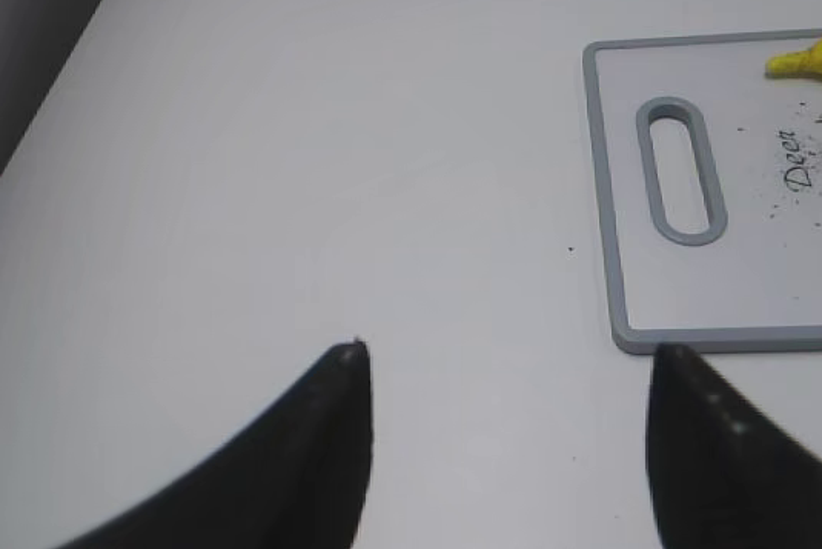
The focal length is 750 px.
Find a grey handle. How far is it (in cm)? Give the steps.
Position in the image: (678, 108)
Edges: (645, 180), (712, 163)
Span in the image = √((712 − 645)² + (180 − 163)²) = 69 px
Physical span ≈ 4.0 cm
Distance = focal length × physical span ÷ span in the image = 750 × 4.0 ÷ 69 = 43.5 cm
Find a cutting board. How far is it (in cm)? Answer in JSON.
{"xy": [784, 216], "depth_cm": 41.2}
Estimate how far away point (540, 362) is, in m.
0.373
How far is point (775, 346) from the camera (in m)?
0.368
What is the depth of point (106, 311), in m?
0.409
